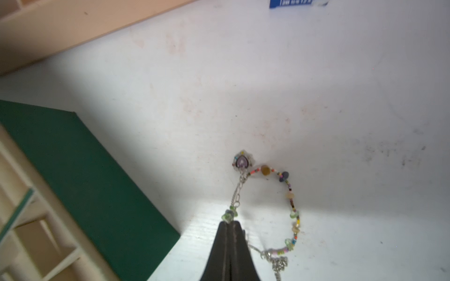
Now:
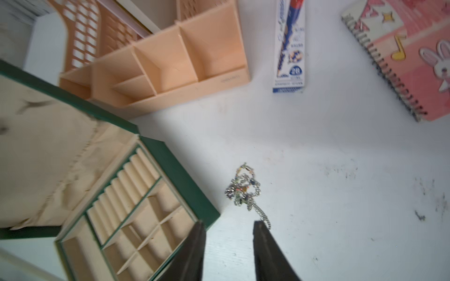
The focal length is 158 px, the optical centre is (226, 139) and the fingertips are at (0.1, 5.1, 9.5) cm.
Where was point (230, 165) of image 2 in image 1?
[195, 150]
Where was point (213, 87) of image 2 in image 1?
[155, 3]
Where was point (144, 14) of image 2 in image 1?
out of view
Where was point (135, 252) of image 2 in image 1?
out of view
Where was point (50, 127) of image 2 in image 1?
out of view
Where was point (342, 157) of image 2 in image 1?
[398, 130]
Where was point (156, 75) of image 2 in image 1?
out of view
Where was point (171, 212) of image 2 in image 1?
[74, 251]
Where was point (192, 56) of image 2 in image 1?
out of view
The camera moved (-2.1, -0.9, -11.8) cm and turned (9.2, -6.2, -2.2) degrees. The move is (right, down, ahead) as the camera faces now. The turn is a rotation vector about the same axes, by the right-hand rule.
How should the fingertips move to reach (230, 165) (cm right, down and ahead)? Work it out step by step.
In image 1: (195, 150)
Lens distortion: small
With the camera's turn undone = (195, 150) rotated by (-9.2, 6.2, 2.2) degrees = (211, 175)
Shift in x = 211 - 230 = -19 px
Pixels from centre = 211 - 226 = -15 px
Depth = (focal length * move right - pixels from centre * move ahead) / shift = (158 * (-2.1) - (-15) * (-11.8)) / (-19) = (-331.8 - 177) / (-19) = -508.8 / (-19) = 26.8 cm
Right of the camera ~ 0.7 cm
Down from the camera ~ 4.1 cm
From the fingertips = (right, down, depth) - fingertips = (0.7, 4.1, 26.8) - (0.1, 5.1, 9.5) = (0.6, -1.0, 17.3) cm
Between the fingers? no
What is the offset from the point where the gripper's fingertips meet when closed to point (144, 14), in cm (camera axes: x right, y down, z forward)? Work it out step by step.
In image 1: out of view, so can't triangulate
Depth ~ 20.8 cm
Right of the camera ~ -10.9 cm
Down from the camera ~ -15.4 cm
From the fingertips = (right, down, depth) - fingertips = (-10.9, -15.4, 20.8) - (0.1, 5.1, 9.5) = (-11.0, -20.5, 11.3) cm
Between the fingers? no
